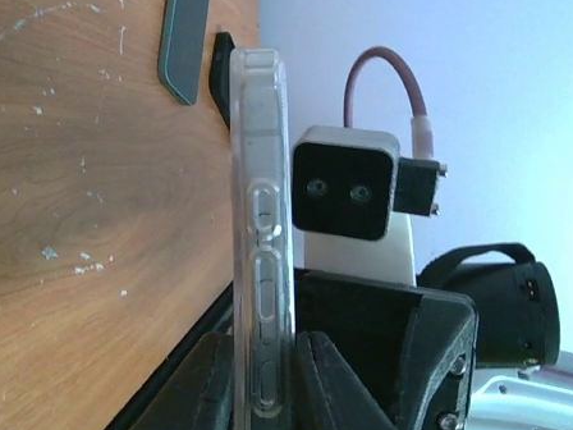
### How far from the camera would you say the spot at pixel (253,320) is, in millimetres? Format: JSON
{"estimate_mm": 88}

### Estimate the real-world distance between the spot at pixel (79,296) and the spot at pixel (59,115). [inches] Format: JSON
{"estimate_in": 4.0}

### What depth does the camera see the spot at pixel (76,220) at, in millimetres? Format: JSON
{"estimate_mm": 270}

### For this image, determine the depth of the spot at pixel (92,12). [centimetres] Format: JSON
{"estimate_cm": 27.0}

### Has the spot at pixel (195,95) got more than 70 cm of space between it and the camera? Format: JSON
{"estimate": false}

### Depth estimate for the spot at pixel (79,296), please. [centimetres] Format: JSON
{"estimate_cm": 28.0}

